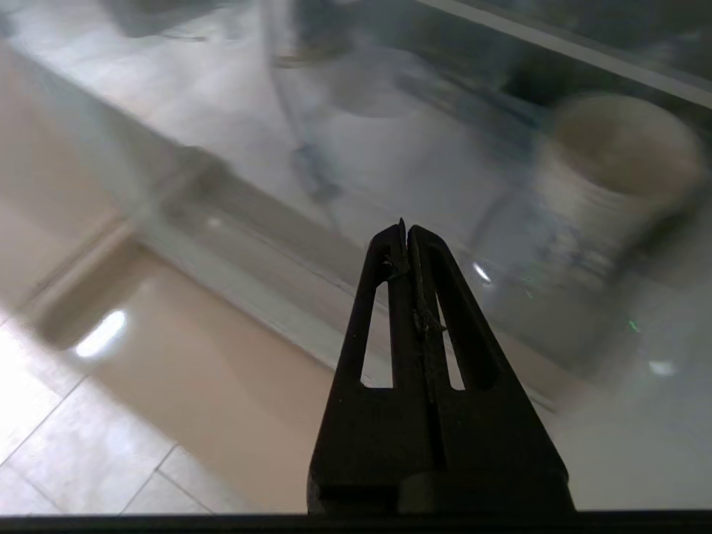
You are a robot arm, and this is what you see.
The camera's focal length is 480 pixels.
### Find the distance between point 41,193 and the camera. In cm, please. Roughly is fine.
Approximately 45 cm.

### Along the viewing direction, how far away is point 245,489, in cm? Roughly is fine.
The depth is 31 cm.

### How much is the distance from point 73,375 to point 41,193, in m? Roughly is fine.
About 0.20 m apart.

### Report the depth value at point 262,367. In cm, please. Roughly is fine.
Its depth is about 35 cm.

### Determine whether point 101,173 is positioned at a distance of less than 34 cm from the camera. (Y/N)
N.

